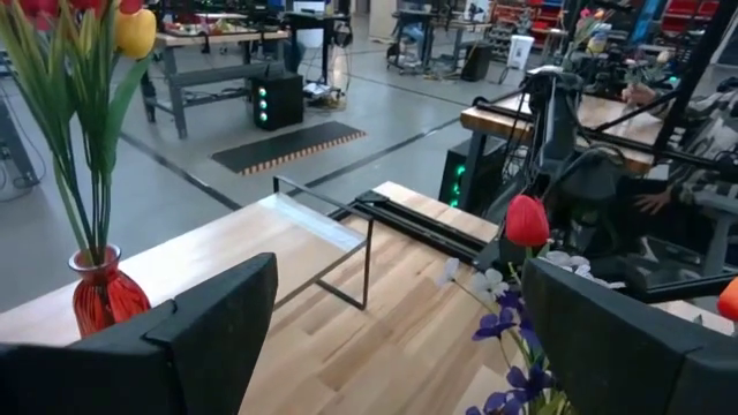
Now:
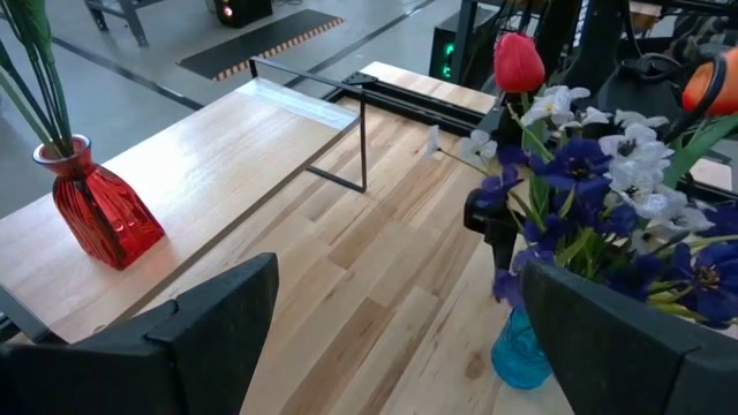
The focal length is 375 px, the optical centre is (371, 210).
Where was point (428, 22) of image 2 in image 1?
[442, 143]
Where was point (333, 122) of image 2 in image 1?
[341, 243]
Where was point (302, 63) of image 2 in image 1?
[324, 168]
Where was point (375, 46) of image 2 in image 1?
[392, 159]
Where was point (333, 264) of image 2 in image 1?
[323, 384]
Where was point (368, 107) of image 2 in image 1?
[377, 225]
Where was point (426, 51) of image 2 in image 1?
[438, 169]
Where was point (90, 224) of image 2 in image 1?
[99, 326]
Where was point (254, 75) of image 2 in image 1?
[275, 190]
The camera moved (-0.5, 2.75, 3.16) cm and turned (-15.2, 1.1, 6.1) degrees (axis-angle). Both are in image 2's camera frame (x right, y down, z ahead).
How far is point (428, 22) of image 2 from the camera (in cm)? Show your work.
In image 1: (442, 143)
Lens distortion: small
Without the rotation = (442, 143) rotated by (15.2, -1.1, -6.1) degrees = (427, 25)
Parallax in y = 25 - 22 = 3 px, too small to triangulate
Estimated depth ~ 344.8 cm
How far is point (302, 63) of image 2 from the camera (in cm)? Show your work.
In image 1: (324, 168)
Lens distortion: small
Without the rotation = (324, 168) rotated by (15.2, -1.1, -6.1) degrees = (303, 68)
Parallax in y = 68 - 63 = 5 px, too small to triangulate
Estimated depth ~ 282.2 cm
